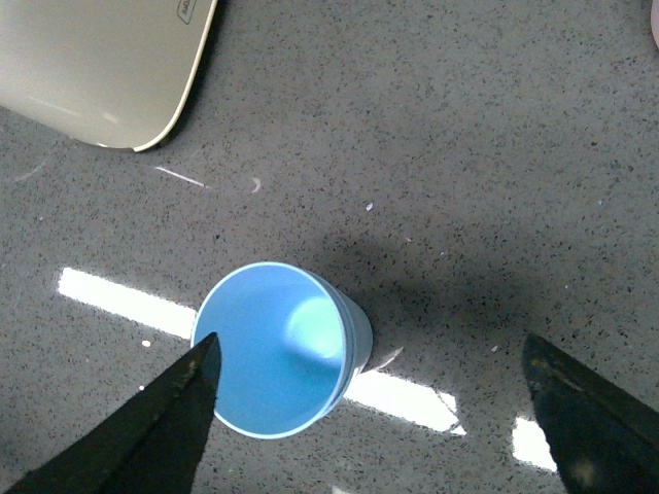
Query: Along the tool's up/down axis, how far is the cups at [273, 351] from the gripper's pointing line in cm? Roughly is fine.
Result: Down by 11 cm.
Query: Give me the range from the camera to the cups at [273, 351]. (in cm) Roughly is fine.
Result: 25 cm.
Query: Is the cups at [273, 351] on the gripper's right or left side?
Result: Left.
